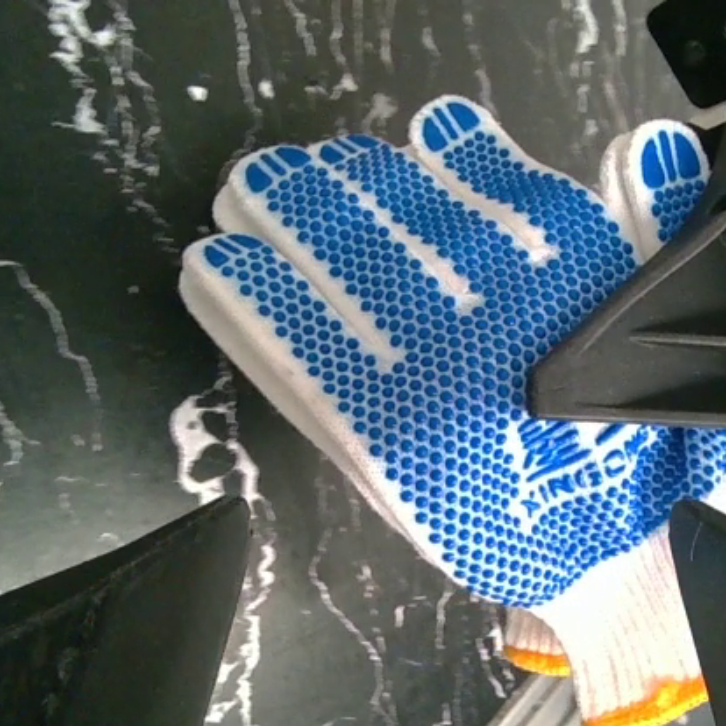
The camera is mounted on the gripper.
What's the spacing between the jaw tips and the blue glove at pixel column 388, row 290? 0.06 meters
